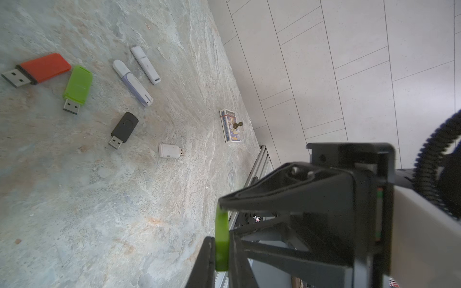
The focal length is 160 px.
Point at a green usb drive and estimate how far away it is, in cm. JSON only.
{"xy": [222, 224], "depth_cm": 9.4}
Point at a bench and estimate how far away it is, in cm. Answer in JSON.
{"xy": [112, 199], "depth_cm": 18.7}
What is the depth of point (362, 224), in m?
0.095
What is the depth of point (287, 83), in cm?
58.4
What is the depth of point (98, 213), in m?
0.173
